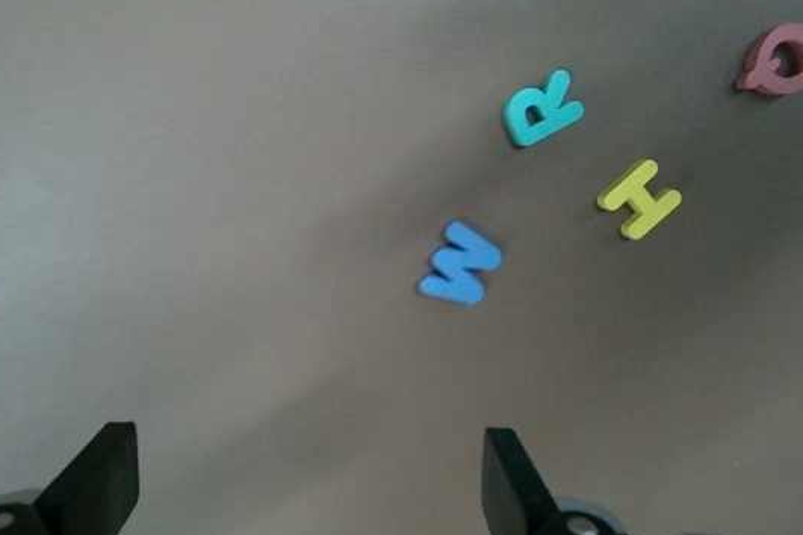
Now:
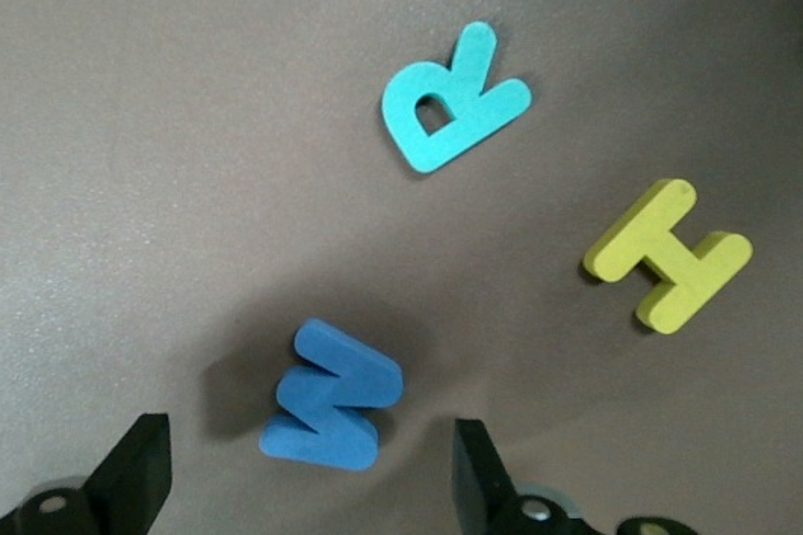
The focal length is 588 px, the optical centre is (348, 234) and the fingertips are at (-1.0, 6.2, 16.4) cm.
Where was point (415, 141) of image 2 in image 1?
[523, 129]
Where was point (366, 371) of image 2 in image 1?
[482, 250]
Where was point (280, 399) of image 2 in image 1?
[434, 263]
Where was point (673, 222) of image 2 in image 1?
[645, 182]
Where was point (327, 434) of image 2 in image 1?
[457, 283]
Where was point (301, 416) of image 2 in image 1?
[444, 272]
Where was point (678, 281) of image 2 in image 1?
[643, 213]
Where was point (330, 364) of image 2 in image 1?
[463, 245]
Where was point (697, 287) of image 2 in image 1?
[653, 216]
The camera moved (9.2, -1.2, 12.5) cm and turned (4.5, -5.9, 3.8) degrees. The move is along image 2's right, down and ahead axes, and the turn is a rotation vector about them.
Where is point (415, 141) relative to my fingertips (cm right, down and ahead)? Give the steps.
Match in image 1: (523, 129)
Lens distortion: small
With the camera's turn undone = (523, 129) rotated by (-4.5, 5.9, -3.8) degrees = (583, 160)
Parallax in x = 583 - 415 = 168 px
Pixels from centre = 583 - 348 = 235 px
Depth = (focal length × move right - pixels from centre × move ahead) / parallax = (588 × 9.2 - 235 × 12.5) / 168 = (5409.6 - 2937.5) / 168 = 2472.1 / 168 = 14.7 cm
Right of the camera = (x - centre x) × depth / focal length = (415 - 348) × 14.7 / 588 = 1.7 cm
Down from the camera = (y - centre y) × depth / focal length = (141 - 234) × 14.7 / 588 = -2.3 cm
From the fingertips = (right, down, depth) - fingertips = (1.7, -2.3, 14.7) - (-1.0, 6.2, 16.4) = (2.7, -8.5, -1.7) cm
Between the fingers? no
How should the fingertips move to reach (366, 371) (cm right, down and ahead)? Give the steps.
Match in image 1: (482, 250)
Lens distortion: small
With the camera's turn undone = (482, 250) rotated by (-4.5, 5.9, -3.8) degrees = (551, 286)
Parallax in x = 551 - 366 = 185 px
Pixels from centre = 551 - 348 = 203 px
Depth = (focal length × move right - pixels from centre × move ahead) / parallax = (588 × 9.2 - 203 × 12.5) / 185 = (5409.6 - 2537.5) / 185 = 2872.1 / 185 = 15.5 cm
Right of the camera = (x - centre x) × depth / focal length = (366 - 348) × 15.5 / 588 = 0.5 cm
Down from the camera = (y - centre y) × depth / focal length = (371 - 234) × 15.5 / 588 = 3.6 cm
From the fingertips = (right, down, depth) - fingertips = (0.5, 3.6, 15.5) - (-1.0, 6.2, 16.4) = (1.5, -2.6, -0.9) cm
Between the fingers? no
